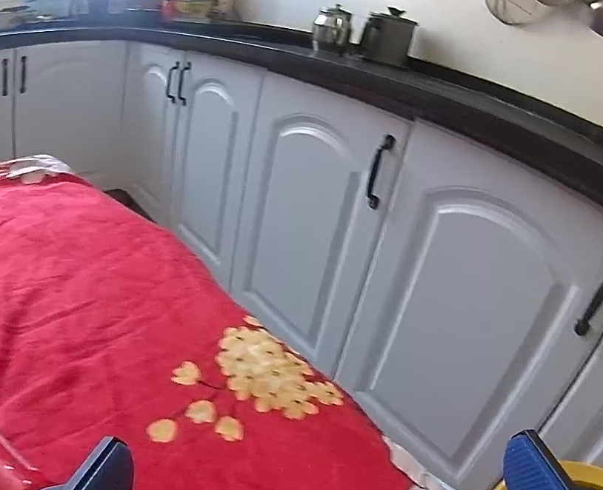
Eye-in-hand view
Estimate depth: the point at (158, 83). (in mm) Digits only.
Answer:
1317
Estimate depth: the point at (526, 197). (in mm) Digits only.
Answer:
554
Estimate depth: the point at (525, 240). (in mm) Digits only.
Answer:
563
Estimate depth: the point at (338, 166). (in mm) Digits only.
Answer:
812
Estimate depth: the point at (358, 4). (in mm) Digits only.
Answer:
1386
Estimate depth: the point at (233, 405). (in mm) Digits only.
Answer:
266
